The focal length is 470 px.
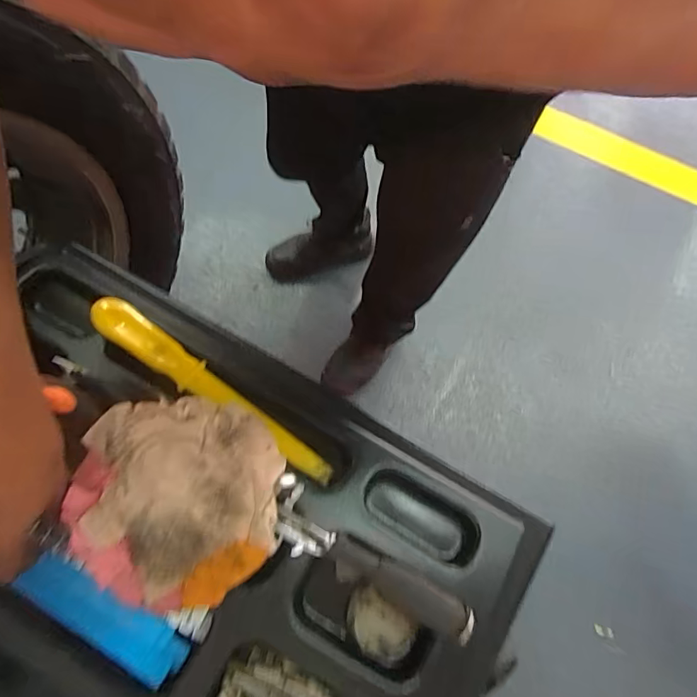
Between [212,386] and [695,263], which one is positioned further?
[695,263]

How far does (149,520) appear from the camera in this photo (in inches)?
13.78

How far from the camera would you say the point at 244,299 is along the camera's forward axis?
1.290 m

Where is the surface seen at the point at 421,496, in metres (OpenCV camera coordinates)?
(0.064, 0.130, 0.414)

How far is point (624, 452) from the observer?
3.765 feet

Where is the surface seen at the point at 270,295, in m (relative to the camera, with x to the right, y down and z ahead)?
(-0.213, -0.144, 1.299)

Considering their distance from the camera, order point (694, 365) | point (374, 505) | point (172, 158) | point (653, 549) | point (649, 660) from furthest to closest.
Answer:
point (694, 365), point (653, 549), point (649, 660), point (172, 158), point (374, 505)

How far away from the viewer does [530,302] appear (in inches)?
49.16

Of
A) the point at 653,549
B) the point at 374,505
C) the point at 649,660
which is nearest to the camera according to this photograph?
the point at 374,505

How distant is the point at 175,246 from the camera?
89.5 cm

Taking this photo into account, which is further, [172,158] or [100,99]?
[172,158]

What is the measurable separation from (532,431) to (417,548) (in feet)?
2.827

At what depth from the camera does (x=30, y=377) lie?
303 millimetres

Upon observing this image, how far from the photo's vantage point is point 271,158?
85.0 cm

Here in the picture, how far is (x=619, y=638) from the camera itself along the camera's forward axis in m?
0.993

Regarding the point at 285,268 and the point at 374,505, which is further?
the point at 285,268

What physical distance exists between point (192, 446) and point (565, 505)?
1.029 meters

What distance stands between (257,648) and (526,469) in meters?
0.932

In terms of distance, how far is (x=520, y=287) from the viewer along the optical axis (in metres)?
1.255

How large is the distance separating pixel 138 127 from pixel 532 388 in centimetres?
100.1

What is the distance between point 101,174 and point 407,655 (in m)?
0.710

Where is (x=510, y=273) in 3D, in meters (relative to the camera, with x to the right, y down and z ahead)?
(0.429, -0.197, 1.260)

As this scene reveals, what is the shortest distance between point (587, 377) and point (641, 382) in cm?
13.1
